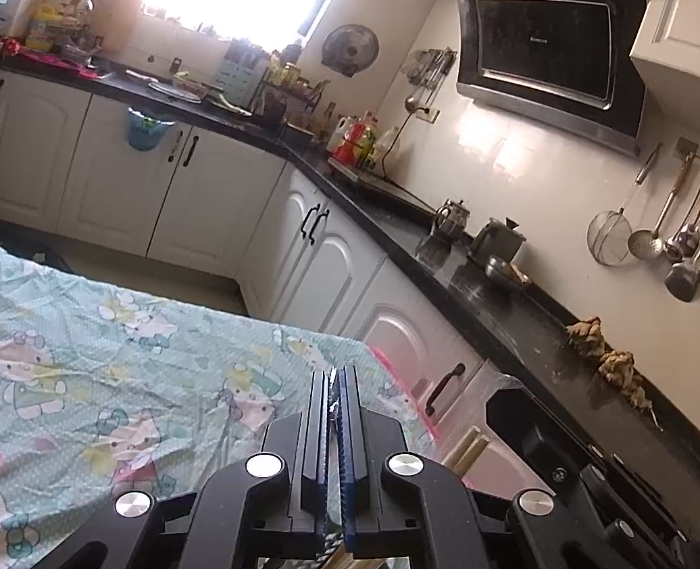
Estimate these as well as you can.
Input: Work out how far the spot at pixel [488, 469] is from the camera's viewpoint. In mm, please.
Output: 635 mm.
Input: Work out how far the cartoon-cat cloth located at [21, 383] is from the camera's viewpoint. In mm, please.
Output: 330 mm.
Input: Work out how far the spot at pixel [203, 35] is from the camera's viewpoint. In mm, please.
Output: 1673 mm.
